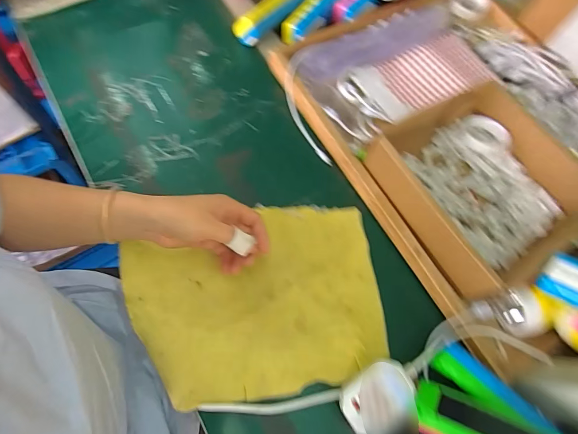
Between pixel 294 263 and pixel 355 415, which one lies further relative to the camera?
pixel 294 263

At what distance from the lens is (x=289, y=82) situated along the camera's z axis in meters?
0.486

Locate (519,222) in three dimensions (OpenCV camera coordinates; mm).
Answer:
(284, 8, 448)

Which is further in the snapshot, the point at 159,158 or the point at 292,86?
the point at 292,86

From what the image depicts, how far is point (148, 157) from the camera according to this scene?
1.424 ft

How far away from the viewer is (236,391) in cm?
34.8

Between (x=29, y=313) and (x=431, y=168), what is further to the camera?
(x=431, y=168)

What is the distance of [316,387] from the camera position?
36.3 cm

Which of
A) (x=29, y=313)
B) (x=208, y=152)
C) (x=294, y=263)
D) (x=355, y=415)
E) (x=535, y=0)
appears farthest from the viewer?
(x=535, y=0)

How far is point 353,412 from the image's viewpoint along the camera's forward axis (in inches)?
13.30

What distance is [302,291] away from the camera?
1.297 ft

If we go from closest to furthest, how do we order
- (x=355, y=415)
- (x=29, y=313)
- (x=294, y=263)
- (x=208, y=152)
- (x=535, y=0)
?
(x=29, y=313) < (x=355, y=415) < (x=294, y=263) < (x=208, y=152) < (x=535, y=0)

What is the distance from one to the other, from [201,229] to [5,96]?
0.473m

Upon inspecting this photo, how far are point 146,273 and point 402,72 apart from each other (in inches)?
17.65

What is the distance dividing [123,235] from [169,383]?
16.3cm

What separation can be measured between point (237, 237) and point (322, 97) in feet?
0.858

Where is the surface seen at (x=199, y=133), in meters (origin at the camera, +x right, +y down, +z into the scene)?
(-0.123, -0.112, 0.456)

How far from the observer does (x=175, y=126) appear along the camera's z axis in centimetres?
45.6

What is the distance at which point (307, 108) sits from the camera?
47.8 cm

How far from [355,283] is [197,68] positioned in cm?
37.4

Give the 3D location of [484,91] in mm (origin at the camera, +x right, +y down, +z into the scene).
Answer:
(238, -154, 443)

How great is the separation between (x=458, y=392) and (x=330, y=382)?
12.3 centimetres

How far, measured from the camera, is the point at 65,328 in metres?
0.267
